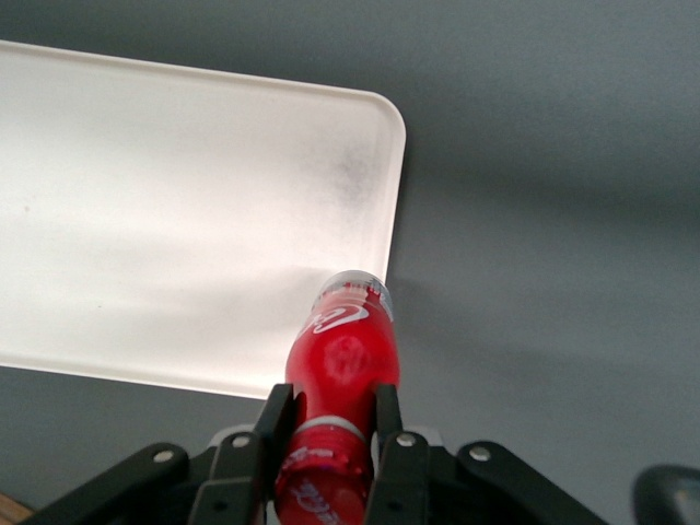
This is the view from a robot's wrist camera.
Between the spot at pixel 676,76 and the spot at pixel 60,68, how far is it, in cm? 50.3 cm
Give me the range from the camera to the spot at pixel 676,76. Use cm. 34.4 cm
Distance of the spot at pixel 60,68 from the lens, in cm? 33.8 cm
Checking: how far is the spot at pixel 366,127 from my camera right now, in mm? 346 mm
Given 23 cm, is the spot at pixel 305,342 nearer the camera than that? yes
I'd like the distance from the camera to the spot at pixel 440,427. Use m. 0.383 m
